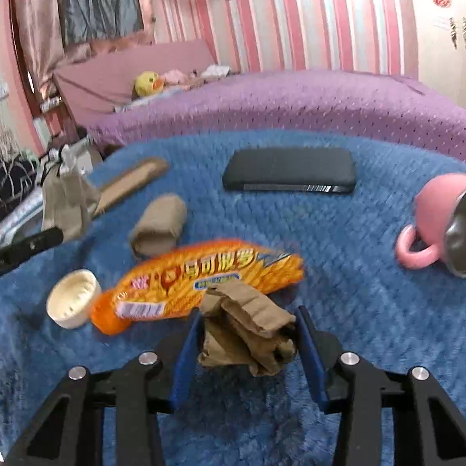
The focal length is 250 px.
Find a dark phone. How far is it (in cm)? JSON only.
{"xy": [289, 170], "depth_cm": 26.8}
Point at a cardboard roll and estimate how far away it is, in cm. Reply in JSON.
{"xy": [158, 224], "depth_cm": 21.1}
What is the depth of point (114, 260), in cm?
22.6
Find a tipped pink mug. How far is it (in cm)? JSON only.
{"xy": [455, 232], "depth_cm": 13.6}
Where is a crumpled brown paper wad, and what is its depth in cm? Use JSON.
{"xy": [246, 333], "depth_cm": 10.8}
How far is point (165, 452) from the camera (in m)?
0.10
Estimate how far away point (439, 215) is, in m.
0.14
